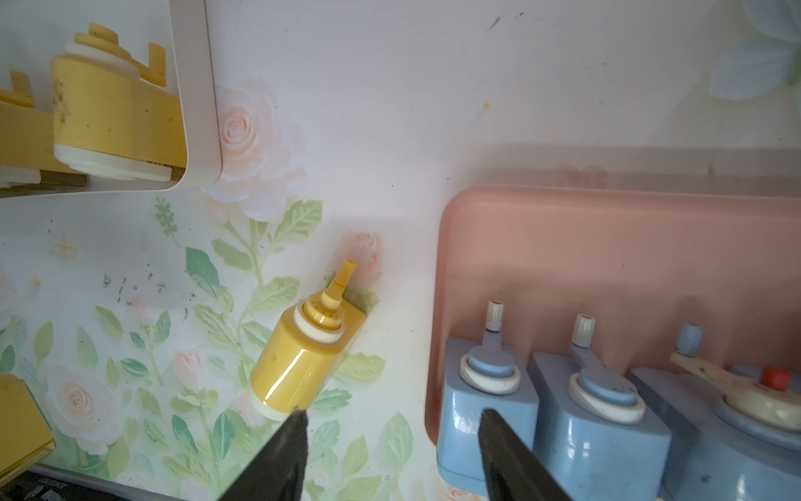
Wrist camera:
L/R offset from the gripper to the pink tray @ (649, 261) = 181 mm to the right.
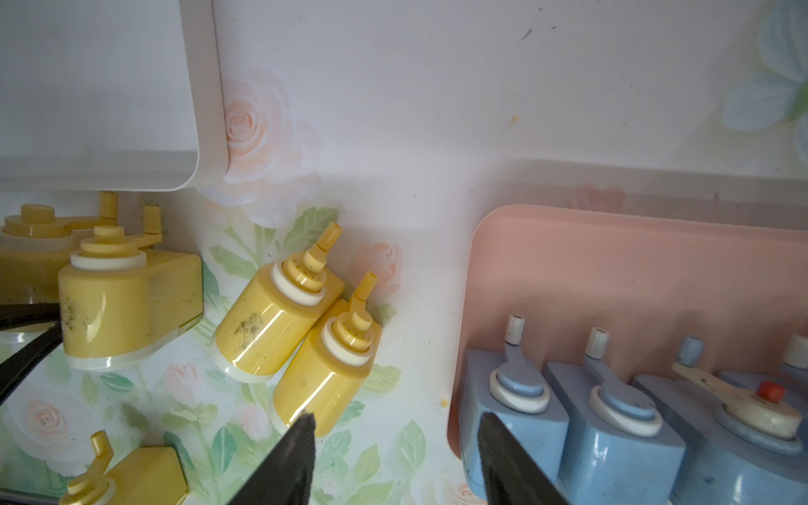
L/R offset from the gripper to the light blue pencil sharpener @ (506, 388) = 65 mm to the right.
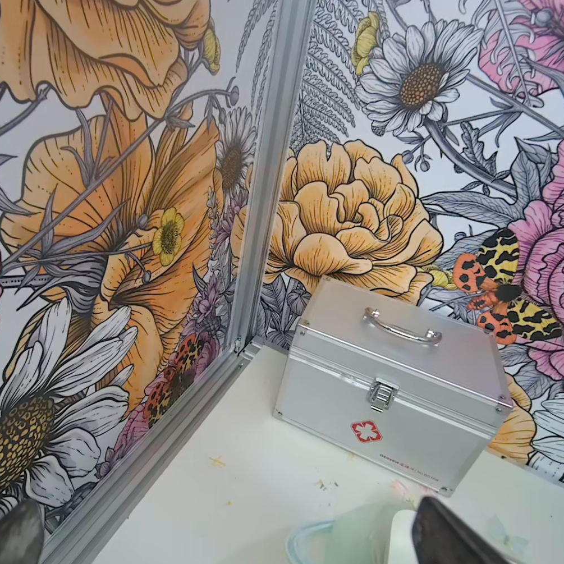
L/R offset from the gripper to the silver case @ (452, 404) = 254 mm to the right.
